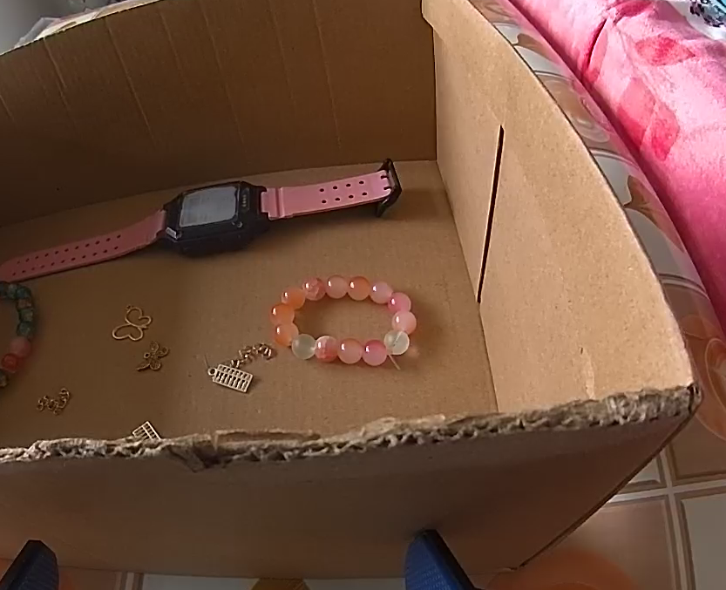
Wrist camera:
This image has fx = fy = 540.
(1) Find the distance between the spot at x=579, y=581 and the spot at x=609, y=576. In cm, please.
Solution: 1.2 centimetres
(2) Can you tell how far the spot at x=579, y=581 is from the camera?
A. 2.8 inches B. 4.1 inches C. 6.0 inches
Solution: C
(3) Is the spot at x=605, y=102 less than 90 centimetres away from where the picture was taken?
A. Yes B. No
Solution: A
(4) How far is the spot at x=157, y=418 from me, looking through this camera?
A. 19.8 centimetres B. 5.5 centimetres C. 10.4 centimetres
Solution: A
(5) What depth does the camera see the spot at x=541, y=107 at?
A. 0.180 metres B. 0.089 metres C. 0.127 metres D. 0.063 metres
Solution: C
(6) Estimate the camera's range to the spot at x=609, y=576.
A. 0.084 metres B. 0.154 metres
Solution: B
